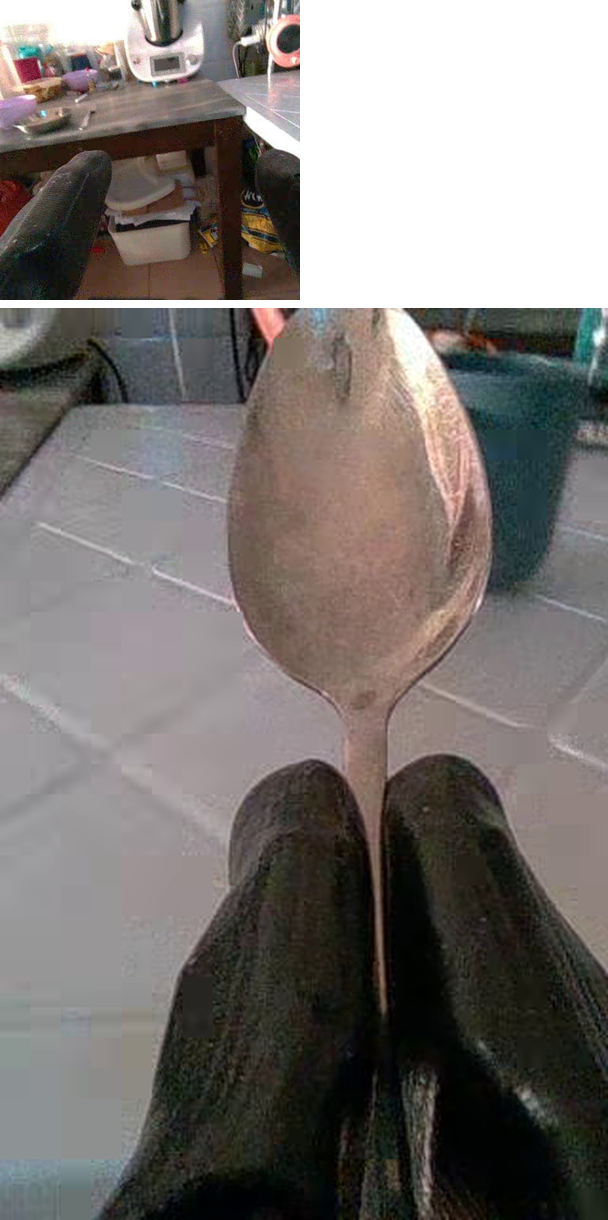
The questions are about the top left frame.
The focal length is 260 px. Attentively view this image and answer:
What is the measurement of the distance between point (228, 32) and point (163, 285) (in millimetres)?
1046

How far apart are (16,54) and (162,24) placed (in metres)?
0.69

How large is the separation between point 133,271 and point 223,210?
1.916ft

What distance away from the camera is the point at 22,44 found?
1.11 meters

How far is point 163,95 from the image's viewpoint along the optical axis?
0.74 m

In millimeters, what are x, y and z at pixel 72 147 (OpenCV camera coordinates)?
(-170, -6, 576)

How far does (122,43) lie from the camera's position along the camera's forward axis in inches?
42.36

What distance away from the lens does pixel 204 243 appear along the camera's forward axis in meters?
1.08

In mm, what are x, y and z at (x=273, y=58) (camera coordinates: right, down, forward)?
(390, -288, 761)

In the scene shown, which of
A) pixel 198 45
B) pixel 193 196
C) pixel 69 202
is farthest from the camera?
pixel 193 196

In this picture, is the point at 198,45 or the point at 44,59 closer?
the point at 198,45

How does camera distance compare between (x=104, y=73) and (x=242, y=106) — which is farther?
(x=104, y=73)

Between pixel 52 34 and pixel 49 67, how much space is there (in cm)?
13.4

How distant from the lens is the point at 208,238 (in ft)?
3.38

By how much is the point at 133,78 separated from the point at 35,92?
386mm

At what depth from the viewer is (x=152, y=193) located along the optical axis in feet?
3.36

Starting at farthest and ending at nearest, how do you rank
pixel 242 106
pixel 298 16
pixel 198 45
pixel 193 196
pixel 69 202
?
pixel 193 196, pixel 198 45, pixel 298 16, pixel 242 106, pixel 69 202

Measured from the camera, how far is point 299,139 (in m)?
0.36

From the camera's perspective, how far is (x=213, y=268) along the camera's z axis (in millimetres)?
984

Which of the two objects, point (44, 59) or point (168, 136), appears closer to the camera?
point (168, 136)

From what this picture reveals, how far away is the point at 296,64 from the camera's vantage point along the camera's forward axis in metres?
0.75

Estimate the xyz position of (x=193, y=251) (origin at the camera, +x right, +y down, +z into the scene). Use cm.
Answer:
(19.2, 44.1, 107.9)

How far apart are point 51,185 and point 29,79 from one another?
110.7 centimetres
